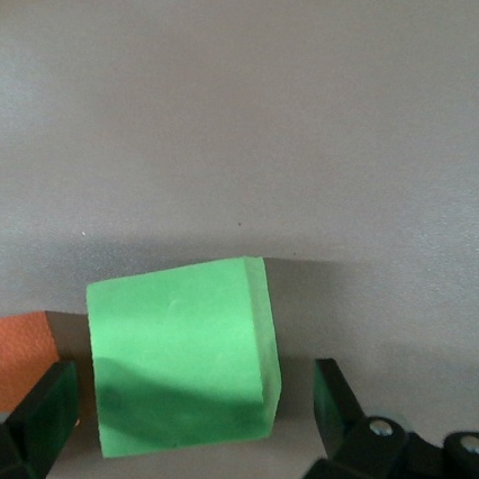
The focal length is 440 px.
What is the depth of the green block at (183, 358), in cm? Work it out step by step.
Real span ~ 5.7 cm
Edges: (172, 270), (195, 445)
Span in pixels = sqrt((195 - 172)**2 + (445 - 270)**2) = 177 px
Distance = focal length * real span / span in pixels = 440 * 5.7 / 177 = 14.2 cm
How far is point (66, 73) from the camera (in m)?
0.24
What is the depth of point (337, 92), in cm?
20.4
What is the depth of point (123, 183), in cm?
22.2
